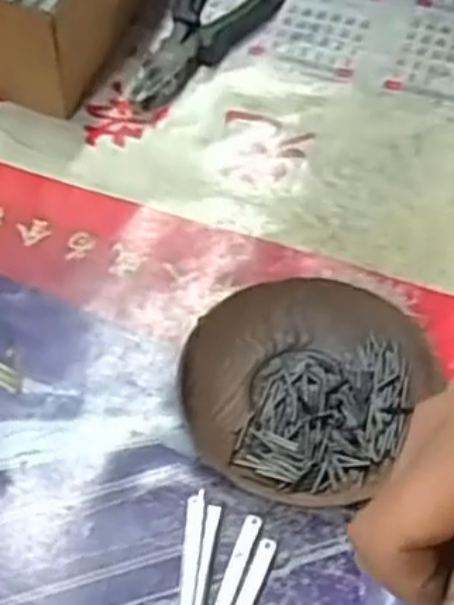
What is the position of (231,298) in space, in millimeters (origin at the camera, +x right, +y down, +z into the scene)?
(2, -1, 424)

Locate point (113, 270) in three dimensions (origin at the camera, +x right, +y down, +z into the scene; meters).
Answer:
(-0.060, -0.016, 0.448)

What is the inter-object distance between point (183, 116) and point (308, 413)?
0.653ft

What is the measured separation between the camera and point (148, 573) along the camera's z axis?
361 mm

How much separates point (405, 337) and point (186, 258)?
118 millimetres

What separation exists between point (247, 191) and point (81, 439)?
0.550 feet

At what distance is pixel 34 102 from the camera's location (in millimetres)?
505

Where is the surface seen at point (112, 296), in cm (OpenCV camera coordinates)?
(-5.9, -0.2, 43.8)

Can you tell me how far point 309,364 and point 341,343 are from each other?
0.064 ft

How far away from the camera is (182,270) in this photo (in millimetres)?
449

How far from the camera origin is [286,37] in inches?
21.31

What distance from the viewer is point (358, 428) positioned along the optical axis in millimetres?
390

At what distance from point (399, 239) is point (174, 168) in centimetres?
12.7

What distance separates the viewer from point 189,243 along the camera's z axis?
0.456 m

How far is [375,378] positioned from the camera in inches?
16.02

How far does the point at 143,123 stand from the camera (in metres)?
0.499

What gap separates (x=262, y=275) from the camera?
448 mm
